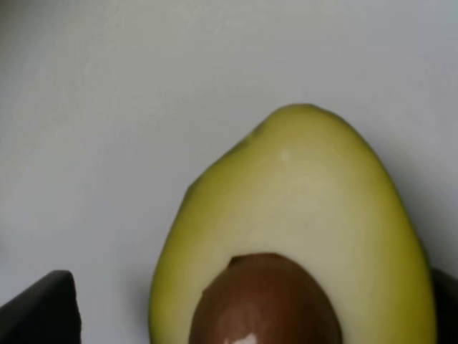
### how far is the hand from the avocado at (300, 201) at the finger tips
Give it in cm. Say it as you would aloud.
three centimetres

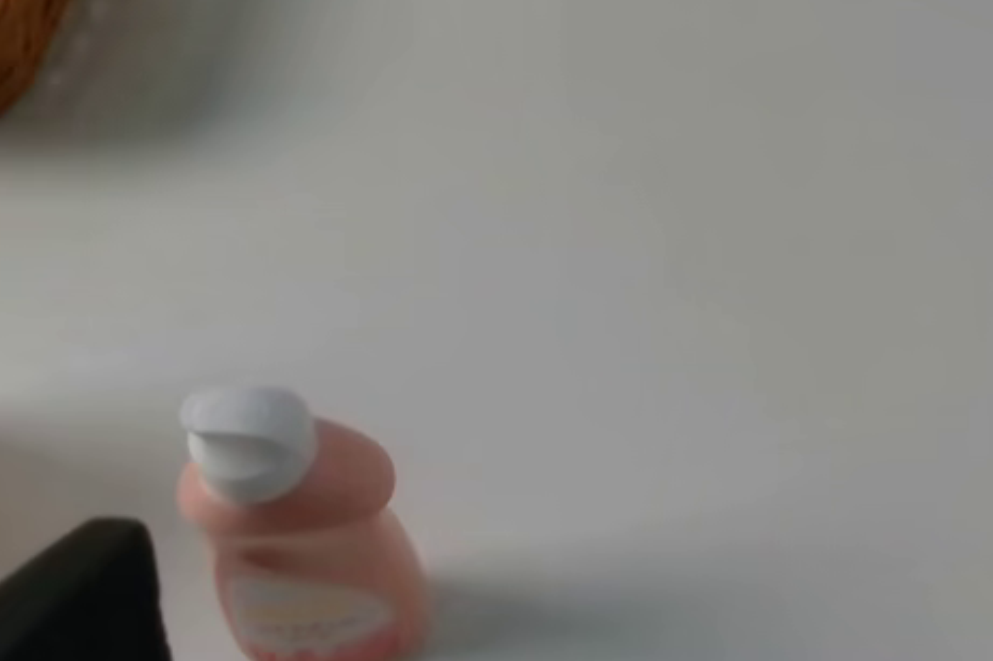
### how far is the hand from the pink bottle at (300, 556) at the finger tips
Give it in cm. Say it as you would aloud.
twenty-three centimetres

